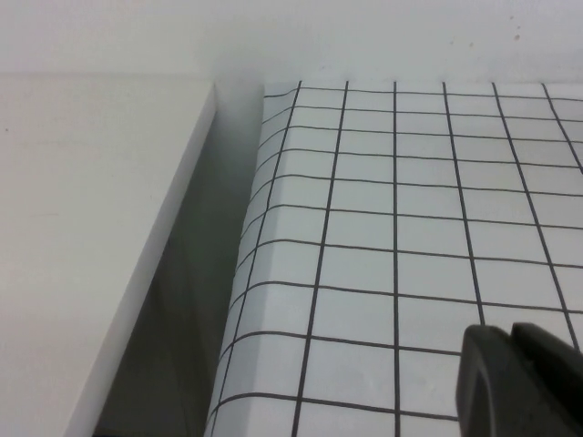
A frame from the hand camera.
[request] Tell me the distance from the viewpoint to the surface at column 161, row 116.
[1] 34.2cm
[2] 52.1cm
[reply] 2
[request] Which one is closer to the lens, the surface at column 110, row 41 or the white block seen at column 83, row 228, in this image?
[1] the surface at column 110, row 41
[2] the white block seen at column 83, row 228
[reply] 2
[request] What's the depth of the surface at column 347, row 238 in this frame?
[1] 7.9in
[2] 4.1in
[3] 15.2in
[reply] 3
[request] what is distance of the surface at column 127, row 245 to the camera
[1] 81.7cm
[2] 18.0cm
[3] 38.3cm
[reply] 3
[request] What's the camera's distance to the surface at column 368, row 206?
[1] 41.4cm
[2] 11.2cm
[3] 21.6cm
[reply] 1
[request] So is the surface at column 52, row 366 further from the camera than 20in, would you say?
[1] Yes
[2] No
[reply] 2
